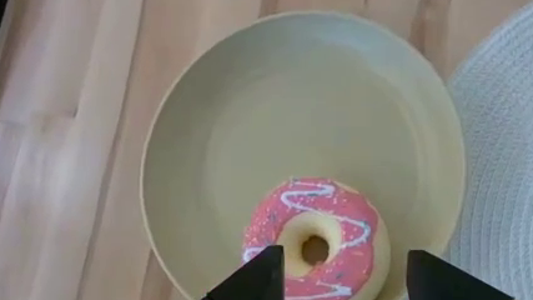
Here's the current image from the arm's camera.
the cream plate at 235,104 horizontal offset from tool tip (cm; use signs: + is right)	-6.4
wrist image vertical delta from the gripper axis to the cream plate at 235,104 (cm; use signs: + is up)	2.0
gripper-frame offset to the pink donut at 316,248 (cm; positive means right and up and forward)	[-0.9, -4.9, 10.6]
